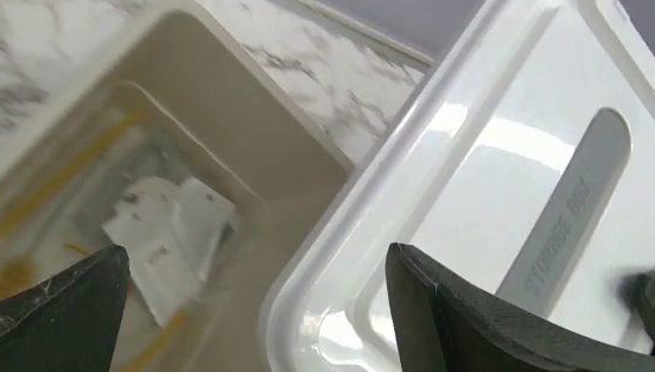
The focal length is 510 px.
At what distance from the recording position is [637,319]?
1.021 feet

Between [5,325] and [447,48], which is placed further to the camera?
[447,48]

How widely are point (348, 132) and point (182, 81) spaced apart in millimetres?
272

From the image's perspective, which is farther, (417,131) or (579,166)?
(579,166)

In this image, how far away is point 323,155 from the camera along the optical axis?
1.292ft

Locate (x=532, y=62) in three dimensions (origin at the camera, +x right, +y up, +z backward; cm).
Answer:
(10.4, 6.3, -27.3)

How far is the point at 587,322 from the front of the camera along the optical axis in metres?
0.288

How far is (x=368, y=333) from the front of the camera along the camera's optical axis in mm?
215

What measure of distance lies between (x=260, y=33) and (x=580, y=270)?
42.3 cm

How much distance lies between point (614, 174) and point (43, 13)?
440 mm

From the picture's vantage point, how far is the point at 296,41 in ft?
2.024

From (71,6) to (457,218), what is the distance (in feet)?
1.259

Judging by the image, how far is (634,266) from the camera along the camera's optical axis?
1.020ft

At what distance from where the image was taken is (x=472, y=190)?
251mm

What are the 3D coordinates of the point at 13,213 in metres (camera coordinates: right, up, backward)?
(-0.228, -0.020, -0.354)

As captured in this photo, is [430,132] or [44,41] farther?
[44,41]

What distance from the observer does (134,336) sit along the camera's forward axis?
0.404 metres

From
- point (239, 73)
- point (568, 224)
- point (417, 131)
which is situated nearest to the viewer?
point (417, 131)

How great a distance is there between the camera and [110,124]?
41.8 cm

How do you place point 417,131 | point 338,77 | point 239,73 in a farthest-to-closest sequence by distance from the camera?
point 338,77, point 239,73, point 417,131

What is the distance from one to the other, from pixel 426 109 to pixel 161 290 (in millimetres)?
293

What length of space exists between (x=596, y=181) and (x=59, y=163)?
0.367 metres

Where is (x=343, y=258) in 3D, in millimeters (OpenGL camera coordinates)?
(6, -29, -209)
